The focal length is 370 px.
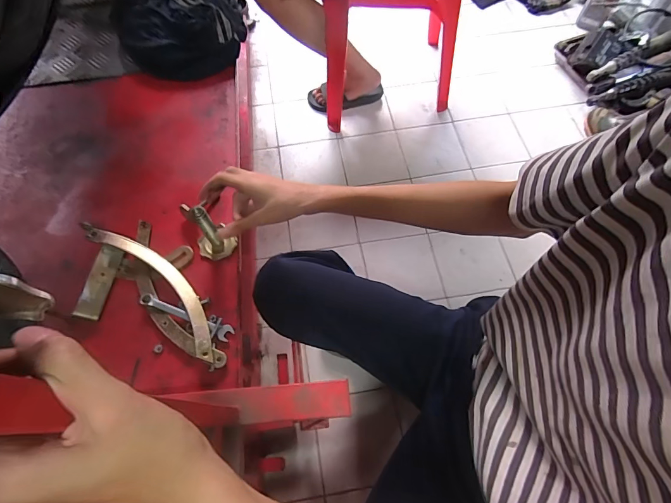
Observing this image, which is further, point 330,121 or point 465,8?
point 465,8

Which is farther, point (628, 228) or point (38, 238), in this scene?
point (38, 238)

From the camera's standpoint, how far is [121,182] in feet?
2.00

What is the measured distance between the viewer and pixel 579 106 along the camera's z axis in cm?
132.9

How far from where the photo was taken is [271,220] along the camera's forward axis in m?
0.46

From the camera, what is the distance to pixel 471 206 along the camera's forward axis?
1.449 ft

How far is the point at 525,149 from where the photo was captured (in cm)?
124.1

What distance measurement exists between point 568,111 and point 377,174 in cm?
74.4

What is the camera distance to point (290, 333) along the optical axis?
55.9 centimetres

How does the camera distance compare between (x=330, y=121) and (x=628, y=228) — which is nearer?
(x=628, y=228)

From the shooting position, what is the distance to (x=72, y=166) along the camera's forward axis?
0.62 m

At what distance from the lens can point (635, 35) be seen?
127.1cm

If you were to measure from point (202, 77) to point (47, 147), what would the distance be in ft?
0.98

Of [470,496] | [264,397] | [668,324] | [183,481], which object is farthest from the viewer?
[470,496]

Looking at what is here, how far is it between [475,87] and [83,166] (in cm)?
130.4

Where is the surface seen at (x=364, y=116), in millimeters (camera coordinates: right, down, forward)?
(102, -480, 1313)

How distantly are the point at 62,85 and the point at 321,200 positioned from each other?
2.037ft

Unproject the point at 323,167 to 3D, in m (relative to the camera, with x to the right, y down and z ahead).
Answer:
(-0.039, -0.278, 1.221)

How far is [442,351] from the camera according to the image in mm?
549

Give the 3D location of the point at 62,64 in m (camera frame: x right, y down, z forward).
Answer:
(-0.544, -0.374, 0.735)

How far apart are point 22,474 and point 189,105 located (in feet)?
2.13

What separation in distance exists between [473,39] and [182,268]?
5.029ft

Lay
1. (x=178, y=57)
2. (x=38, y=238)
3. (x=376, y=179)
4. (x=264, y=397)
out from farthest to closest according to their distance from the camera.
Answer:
(x=376, y=179)
(x=178, y=57)
(x=38, y=238)
(x=264, y=397)
